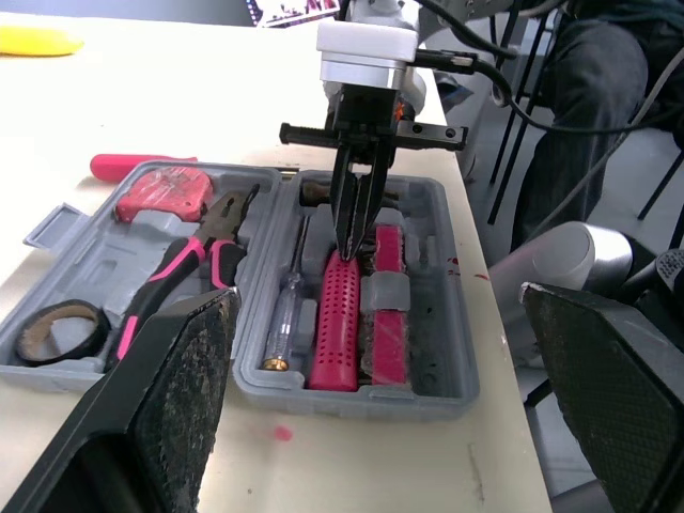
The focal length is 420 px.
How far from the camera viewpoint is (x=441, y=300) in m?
0.244

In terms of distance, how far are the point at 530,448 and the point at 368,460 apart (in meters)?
0.075

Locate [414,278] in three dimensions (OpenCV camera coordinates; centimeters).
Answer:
(4.3, 1.3, 26.2)

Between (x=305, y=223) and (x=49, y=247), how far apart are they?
0.525 feet

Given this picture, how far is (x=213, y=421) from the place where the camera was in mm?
82

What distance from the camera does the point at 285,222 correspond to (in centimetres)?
28.1

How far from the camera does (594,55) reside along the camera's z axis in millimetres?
893

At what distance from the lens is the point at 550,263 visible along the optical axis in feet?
1.318

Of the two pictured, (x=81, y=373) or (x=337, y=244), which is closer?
(x=81, y=373)

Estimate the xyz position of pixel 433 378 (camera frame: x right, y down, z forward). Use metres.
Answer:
(0.045, 0.062, 0.216)

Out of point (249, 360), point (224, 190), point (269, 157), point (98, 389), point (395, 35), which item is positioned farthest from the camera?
point (269, 157)

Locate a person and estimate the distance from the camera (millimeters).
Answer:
(597, 107), 851 millimeters

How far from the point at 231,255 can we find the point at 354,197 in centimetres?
8.3

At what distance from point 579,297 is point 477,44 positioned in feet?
0.672

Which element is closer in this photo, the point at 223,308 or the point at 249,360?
the point at 223,308

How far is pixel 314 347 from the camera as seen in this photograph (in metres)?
0.223

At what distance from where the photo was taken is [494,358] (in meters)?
0.226

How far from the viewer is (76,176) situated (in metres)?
0.367
